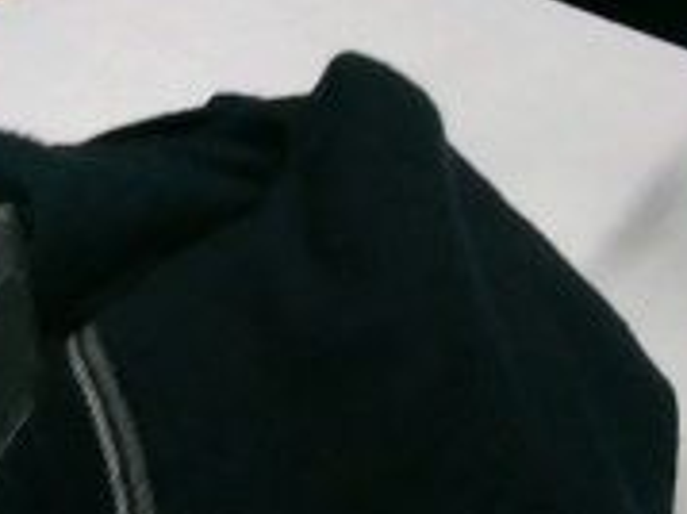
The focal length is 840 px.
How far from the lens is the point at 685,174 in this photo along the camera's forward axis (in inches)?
15.93

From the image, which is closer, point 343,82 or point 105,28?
point 343,82

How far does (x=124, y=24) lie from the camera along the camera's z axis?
444 mm

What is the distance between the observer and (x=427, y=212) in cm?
18.8

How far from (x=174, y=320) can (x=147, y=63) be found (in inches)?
10.64

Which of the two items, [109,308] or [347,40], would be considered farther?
[347,40]

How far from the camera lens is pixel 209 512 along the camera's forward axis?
0.163m

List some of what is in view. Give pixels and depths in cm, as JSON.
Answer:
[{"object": "cloth", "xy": [381, 362], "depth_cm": 17.2}]

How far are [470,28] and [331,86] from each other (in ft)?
1.011

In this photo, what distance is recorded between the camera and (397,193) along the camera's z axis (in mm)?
188

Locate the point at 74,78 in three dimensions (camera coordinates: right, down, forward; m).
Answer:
(-0.126, -0.084, 0.400)

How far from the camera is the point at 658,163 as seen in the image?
41.0 cm

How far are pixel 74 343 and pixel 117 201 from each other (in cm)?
3.5

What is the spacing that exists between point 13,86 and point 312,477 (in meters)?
0.290

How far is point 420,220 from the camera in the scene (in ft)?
0.610

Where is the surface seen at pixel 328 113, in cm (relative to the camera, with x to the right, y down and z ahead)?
(-0.4, -3.5, 20.6)

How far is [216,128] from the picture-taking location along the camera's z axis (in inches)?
9.33

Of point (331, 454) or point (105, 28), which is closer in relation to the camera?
point (331, 454)
